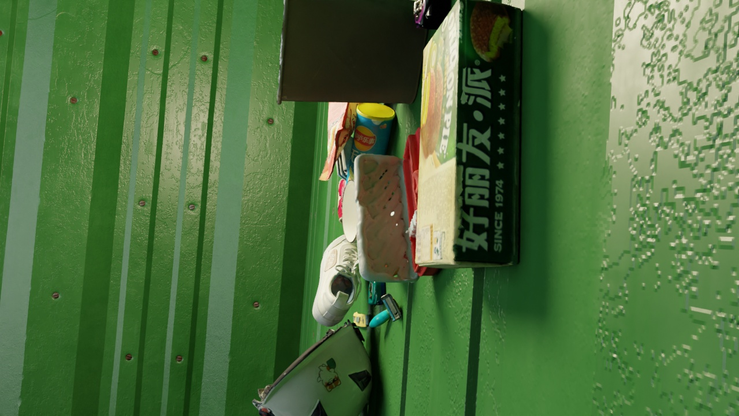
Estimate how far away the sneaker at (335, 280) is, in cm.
107.0
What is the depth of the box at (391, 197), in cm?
68.7
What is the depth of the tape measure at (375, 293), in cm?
95.6
